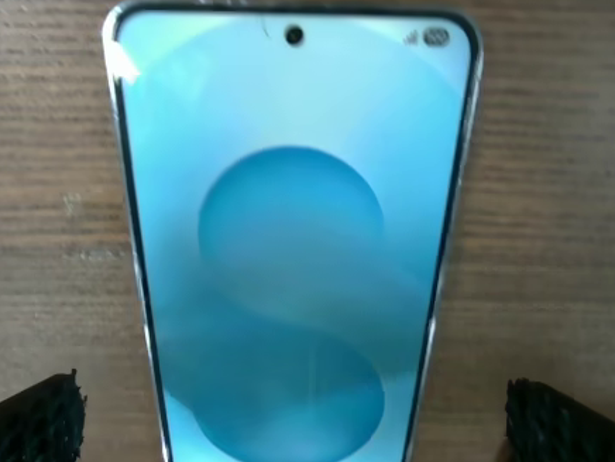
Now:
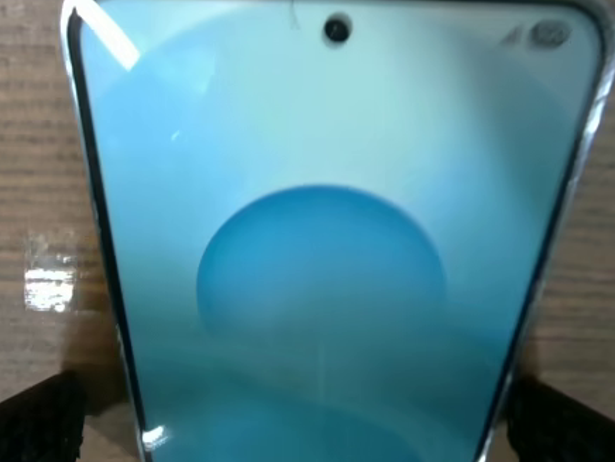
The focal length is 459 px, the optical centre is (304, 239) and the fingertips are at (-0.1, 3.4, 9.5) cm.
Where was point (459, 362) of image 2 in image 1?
[398, 287]
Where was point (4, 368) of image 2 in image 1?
[42, 309]
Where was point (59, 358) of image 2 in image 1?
[87, 299]
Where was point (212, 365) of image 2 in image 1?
[209, 294]
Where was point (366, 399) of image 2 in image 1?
[329, 320]
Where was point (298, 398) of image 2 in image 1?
[276, 322]
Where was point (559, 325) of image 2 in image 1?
[478, 262]
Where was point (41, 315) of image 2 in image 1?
[74, 263]
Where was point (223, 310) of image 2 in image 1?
[218, 248]
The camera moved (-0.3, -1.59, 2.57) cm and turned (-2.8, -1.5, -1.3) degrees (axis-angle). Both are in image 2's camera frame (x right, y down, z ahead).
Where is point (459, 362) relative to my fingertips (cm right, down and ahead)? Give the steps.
Match in image 1: (398, 287)
Lens distortion: small
With the camera's turn undone = (398, 287) rotated by (2.8, 1.5, 1.3) degrees = (409, 267)
Disparity in y = 267 − 362 = -95 px
Pixels from centre = 267 − 239 = 28 px
Depth = (focal length × move down − pixels from centre × move ahead) ÷ disparity = (459 × (-1.59) − 28 × 2.57) ÷ (-95) = (-729.81 − 71.96) ÷ (-95) = -801.77 ÷ (-95) = 8.4 cm
Right of the camera = (x − centre x) × depth ÷ focal length = (459 − 304) × 8.4 ÷ 459 = 2.8 cm
Down from the camera = (y − centre y) × depth ÷ focal length = (362 − 239) × 8.4 ÷ 459 = 2.3 cm
Offset = (right, down, depth) − fingertips = (2.8, 2.3, 8.4) − (-0.1, 3.4, 9.5) = (2.9, -1.1, -1.1) cm
Between the fingers? maybe
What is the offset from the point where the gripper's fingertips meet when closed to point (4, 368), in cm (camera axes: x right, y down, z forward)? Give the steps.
Match in image 1: (42, 309)
Lens distortion: small
With the camera's turn undone = (42, 309) rotated by (2.8, 1.5, 1.3) degrees = (58, 280)
Disparity in y = 280 − 368 = -88 px
Pixels from centre = 280 − 239 = 41 px
Depth = (focal length × move down − pixels from centre × move ahead) ÷ disparity = (459 × (-1.59) − 41 × 2.57) ÷ (-88) = (-729.81 − 105.37) ÷ (-88) = -835.18 ÷ (-88) = 9.5 cm
Right of the camera = (x − centre x) × depth ÷ focal length = (4 − 304) × 9.5 ÷ 459 = -6.2 cm
Down from the camera = (y − centre y) × depth ÷ focal length = (368 − 239) × 9.5 ÷ 459 = 2.7 cm
Offset = (right, down, depth) − fingertips = (-6.2, 2.7, 9.5) − (-0.1, 3.4, 9.5) = (-6.1, -0.7, 0.0) cm
Between the fingers? no
